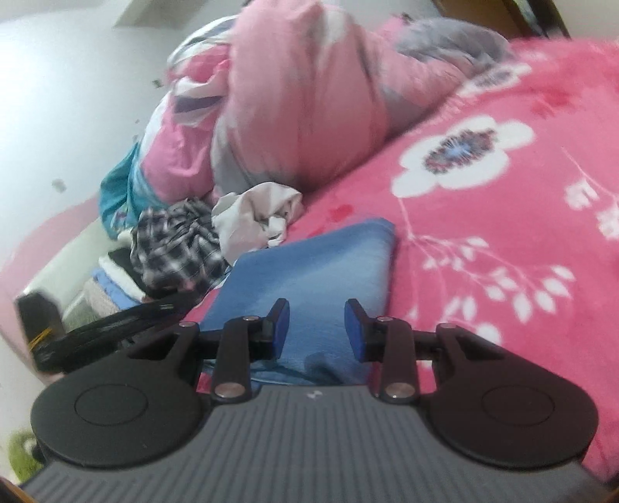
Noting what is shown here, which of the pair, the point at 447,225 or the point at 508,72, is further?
the point at 508,72

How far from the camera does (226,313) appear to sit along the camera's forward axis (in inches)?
12.95

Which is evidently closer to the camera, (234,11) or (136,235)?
(136,235)

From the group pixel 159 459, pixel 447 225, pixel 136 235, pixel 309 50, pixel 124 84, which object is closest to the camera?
pixel 159 459

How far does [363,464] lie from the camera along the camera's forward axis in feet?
0.125

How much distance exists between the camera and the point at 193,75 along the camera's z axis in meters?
0.572

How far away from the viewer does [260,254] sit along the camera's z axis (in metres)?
0.380

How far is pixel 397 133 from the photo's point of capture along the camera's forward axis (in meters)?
0.623

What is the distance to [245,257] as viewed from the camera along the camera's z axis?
0.392 meters

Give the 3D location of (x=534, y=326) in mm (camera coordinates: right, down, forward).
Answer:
(138, 55, 137)

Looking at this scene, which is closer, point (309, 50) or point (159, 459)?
point (159, 459)

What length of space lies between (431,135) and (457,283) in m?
0.384

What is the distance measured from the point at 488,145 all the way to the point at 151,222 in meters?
0.721

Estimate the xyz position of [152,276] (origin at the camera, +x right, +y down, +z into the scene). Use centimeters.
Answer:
(-35.4, 8.3, 55.9)

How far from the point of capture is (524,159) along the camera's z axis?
0.868ft

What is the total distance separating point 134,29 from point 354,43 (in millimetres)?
2440

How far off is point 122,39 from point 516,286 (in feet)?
8.937

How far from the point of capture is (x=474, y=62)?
62.9 centimetres

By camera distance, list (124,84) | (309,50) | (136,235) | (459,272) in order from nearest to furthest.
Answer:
(459,272), (309,50), (136,235), (124,84)

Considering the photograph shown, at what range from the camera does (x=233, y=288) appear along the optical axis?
1.184ft

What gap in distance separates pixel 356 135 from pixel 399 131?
0.368ft

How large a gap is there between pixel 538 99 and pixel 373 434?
0.535 metres

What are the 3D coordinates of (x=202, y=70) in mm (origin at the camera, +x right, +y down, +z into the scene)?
(-267, -401, 569)
